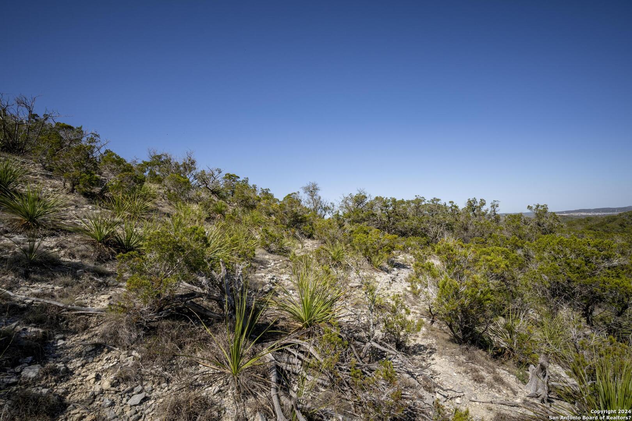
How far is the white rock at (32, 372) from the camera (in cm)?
253.1
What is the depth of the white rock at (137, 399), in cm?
264.5
